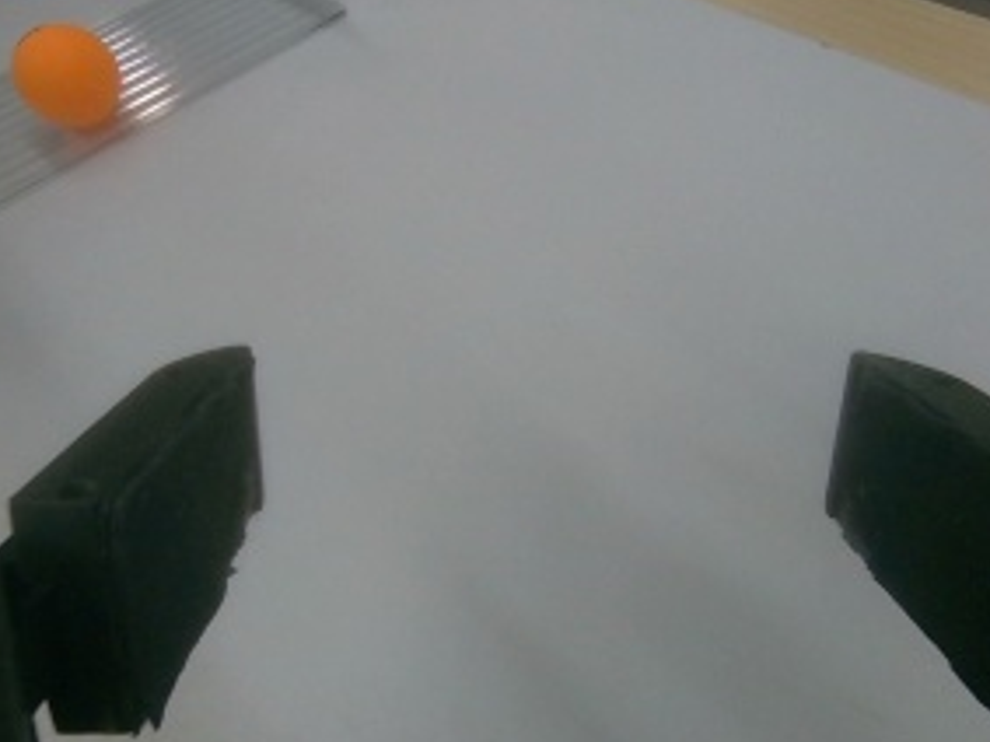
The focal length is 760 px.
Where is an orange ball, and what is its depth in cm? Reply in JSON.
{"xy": [64, 71], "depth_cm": 29.8}
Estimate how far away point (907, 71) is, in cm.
33.6
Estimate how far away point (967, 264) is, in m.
0.245
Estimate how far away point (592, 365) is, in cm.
23.3
